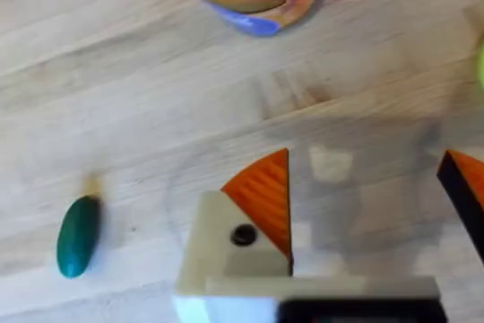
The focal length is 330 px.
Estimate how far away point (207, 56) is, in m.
0.37
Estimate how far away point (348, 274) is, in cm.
32.7
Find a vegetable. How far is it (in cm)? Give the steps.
Pixel: (80, 235)
Opposite edges: (67, 277), (96, 173)
Apparent span = √((96 − 67)² + (277 − 173)²) = 108 px
Real span ≈ 11.3 cm
Depth = focal length × real span / apparent span = 330 × 11.3 / 108 = 34.5 cm
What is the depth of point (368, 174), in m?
0.33
